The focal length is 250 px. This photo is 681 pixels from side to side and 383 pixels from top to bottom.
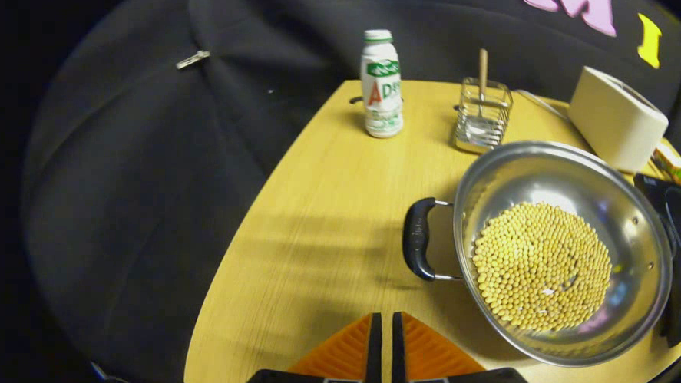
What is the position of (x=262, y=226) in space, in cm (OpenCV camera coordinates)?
(-9.6, 4.6, 28.6)

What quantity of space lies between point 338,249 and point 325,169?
0.14m

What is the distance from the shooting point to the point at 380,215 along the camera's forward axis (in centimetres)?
27.4

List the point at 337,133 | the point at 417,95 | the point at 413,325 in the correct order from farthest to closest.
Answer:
the point at 417,95
the point at 337,133
the point at 413,325

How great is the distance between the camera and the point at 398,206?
280mm

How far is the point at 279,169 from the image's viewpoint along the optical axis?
0.36m

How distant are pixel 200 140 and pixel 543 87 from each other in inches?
40.22

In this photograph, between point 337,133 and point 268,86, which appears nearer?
point 337,133

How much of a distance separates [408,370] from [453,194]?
25.2 cm

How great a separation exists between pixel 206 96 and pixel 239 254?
23.18 inches

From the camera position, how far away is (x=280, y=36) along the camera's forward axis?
560mm

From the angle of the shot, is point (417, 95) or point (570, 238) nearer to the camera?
point (570, 238)

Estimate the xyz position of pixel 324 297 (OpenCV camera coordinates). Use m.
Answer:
(-0.019, 0.111, 0.211)

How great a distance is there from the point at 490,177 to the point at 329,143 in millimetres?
256

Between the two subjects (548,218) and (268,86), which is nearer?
(548,218)

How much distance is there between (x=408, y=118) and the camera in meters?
0.43

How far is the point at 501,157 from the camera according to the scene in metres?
0.22

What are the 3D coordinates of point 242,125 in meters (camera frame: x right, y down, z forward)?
(-0.307, -0.230, 0.696)

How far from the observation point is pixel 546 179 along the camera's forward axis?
0.749 ft

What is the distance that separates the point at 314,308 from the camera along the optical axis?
203mm

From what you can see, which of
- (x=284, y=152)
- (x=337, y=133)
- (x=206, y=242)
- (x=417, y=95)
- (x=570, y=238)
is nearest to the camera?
(x=570, y=238)

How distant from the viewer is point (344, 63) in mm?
613

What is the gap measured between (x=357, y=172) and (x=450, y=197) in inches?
5.11
